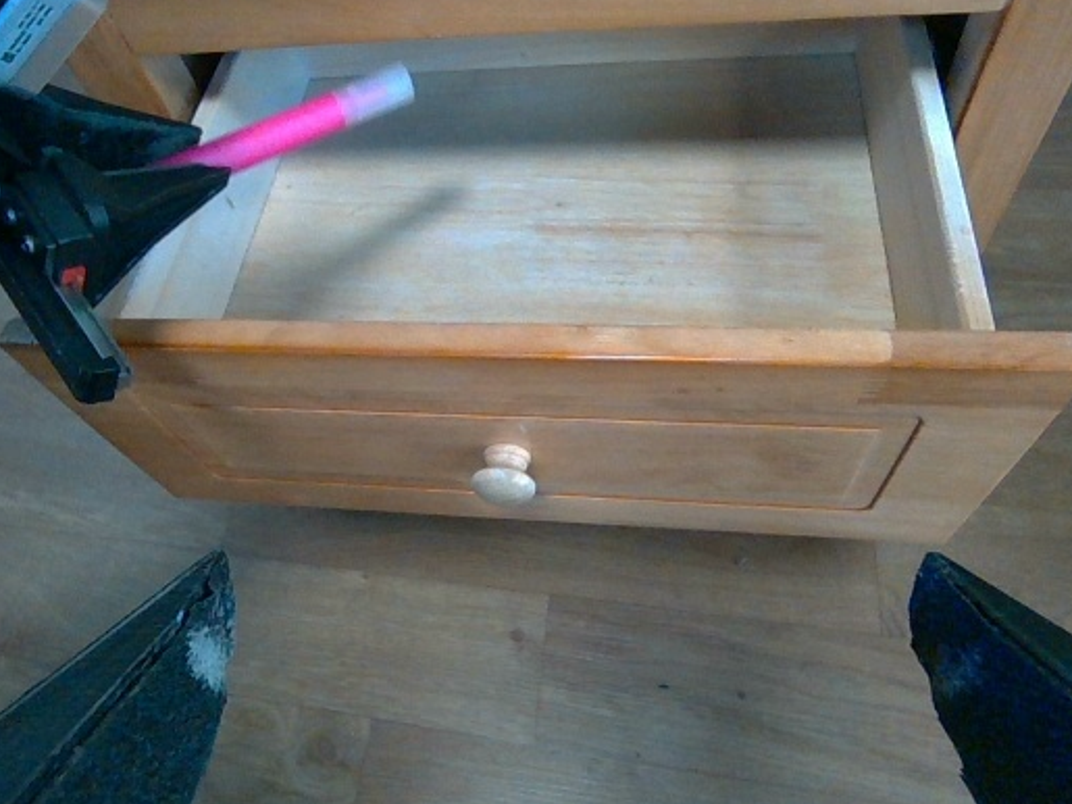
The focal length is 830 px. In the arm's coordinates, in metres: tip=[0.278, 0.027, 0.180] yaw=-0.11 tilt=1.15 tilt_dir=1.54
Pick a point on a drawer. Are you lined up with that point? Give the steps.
Drawer: at (550, 436)
Going straight down, the gripper lands: below the image
Error right in the image ≈ -0.014 m
Error up in the image ≈ 0.125 m
Image right, in the arm's axes = (cos(yaw), sin(yaw)) = (cos(-0.11), sin(-0.11)) = (0.994, -0.110)
Image up, in the arm's axes = (-sin(yaw), cos(yaw)) = (0.110, 0.994)
Move = error right × image right + error up × image up = -0.014 × (0.994, -0.110) + 0.125 × (0.110, 0.994) = (0.000, 0.126) m
New position = tip + move = (0.278, 0.027) + (0.000, 0.126) = (0.278, 0.153) m
Length of the move = √(0.000² + 0.126²) = 0.126 m
Lined up (within 0.02 m)? 0.126 ≥ 0.02, so no
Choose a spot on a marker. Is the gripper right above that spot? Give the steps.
Marker: at (290, 128)
Going straight down, the gripper lands: below the image
Error right in the image ≈ -0.098 m
Error up in the image ≈ 0.218 m
Image right, in the arm's axes = (cos(yaw), sin(yaw)) = (cos(-0.11), sin(-0.11)) = (0.994, -0.110)
Image up, in the arm's axes = (-sin(yaw), cos(yaw)) = (0.110, 0.994)
Move = error right × image right + error up × image up = -0.098 × (0.994, -0.110) + 0.218 × (0.110, 0.994) = (-0.073, 0.227) m
New position = tip + move = (0.278, 0.027) + (-0.073, 0.227) = (0.205, 0.254) m
Length of the move = √((-0.073)² + 0.227²) = 0.238 m
Lined up (within 0.02 m)? 0.238 ≥ 0.02, so no
